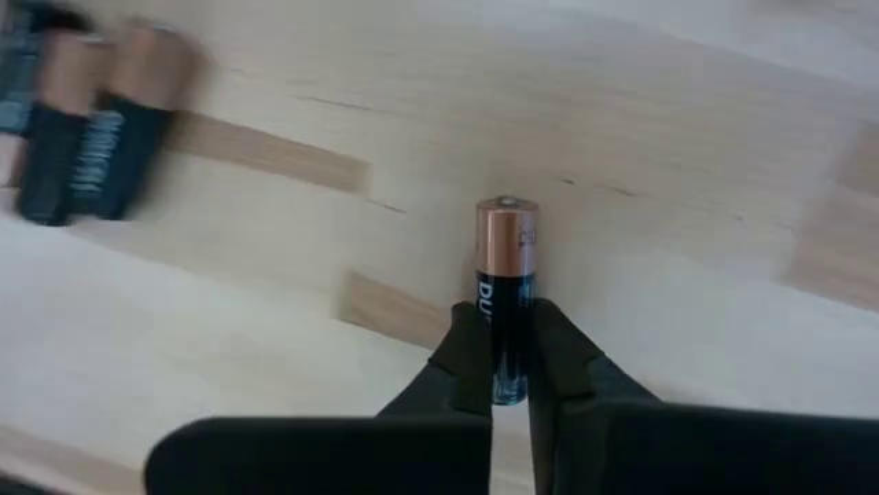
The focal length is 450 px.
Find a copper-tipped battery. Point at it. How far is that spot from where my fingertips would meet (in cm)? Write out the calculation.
Where the fingertips would meet: pixel (488, 329), depth ~ 10.9 cm
Copper-tipped battery: pixel (504, 213), depth ~ 9.4 cm
Ahead = object depth - fingertip depth = 9.4 - 10.9 = -1.5 cm
Right of the fingertips ~ 0.2 cm
Down from the fingertips ~ -2.7 cm
Distance = sqrt(ahead**2 + right**2 + down**2) = sqrt((-1.5)**2 + 0.2**2 + (-2.7)**2) = 3.1 cm
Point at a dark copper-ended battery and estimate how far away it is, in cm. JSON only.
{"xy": [72, 74], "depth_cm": 9.5}
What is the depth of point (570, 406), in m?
0.061
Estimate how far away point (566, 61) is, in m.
0.094
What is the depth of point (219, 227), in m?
0.112
